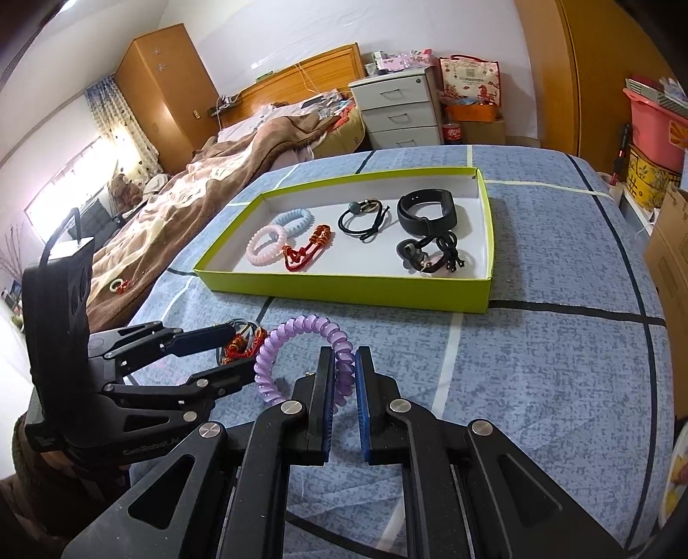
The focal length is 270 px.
What's the range from the camera to point (194,391), in m?
Answer: Roughly 0.119 metres
How far is point (278,109) from me, looking through this camera, in m?
Answer: Roughly 1.488 metres
What's the z-distance of point (304,418) from the camera, in m?
Answer: Roughly 0.073 metres
